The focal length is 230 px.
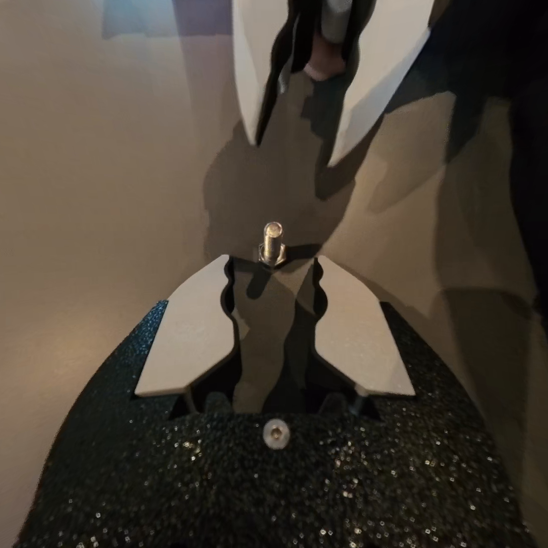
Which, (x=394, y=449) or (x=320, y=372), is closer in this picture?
(x=394, y=449)

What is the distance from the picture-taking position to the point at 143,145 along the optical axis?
0.555 ft

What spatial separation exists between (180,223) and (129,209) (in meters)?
0.036

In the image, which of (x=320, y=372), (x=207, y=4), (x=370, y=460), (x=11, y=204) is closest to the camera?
(x=370, y=460)

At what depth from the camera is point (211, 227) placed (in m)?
0.154

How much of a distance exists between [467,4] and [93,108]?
0.976 feet

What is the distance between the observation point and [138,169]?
0.538ft

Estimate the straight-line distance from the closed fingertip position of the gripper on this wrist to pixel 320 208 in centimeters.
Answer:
5.1

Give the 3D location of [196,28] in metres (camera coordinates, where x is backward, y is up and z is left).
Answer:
(-0.203, 0.217, 0.068)

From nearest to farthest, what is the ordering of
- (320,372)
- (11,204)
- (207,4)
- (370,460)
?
(370,460), (320,372), (11,204), (207,4)

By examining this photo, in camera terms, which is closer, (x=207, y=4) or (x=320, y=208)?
(x=320, y=208)

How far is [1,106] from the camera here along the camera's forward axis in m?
0.175

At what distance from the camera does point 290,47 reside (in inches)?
4.02

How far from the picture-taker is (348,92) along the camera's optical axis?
9.2 cm

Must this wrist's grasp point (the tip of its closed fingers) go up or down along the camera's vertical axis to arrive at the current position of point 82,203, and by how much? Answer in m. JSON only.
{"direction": "up", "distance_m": 0.038}

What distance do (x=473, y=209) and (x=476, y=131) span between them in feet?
0.235

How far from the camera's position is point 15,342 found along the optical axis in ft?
0.430

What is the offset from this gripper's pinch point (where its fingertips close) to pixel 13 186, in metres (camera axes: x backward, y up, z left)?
(-0.013, 0.051, 0.178)

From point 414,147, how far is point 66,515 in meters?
0.241

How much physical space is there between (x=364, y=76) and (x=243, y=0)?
0.182 feet

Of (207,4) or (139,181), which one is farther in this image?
(207,4)

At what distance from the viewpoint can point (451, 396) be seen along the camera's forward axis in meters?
0.061

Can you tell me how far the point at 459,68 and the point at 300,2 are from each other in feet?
0.613

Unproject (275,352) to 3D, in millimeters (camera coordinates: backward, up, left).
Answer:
(-134, -46, -1)

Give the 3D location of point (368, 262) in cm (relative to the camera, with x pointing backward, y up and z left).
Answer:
(-15.1, 0.8, -6.2)

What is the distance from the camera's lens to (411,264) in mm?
151

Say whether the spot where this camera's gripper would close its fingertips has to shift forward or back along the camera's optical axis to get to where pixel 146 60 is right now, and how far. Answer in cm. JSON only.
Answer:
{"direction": "forward", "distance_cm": 4.7}
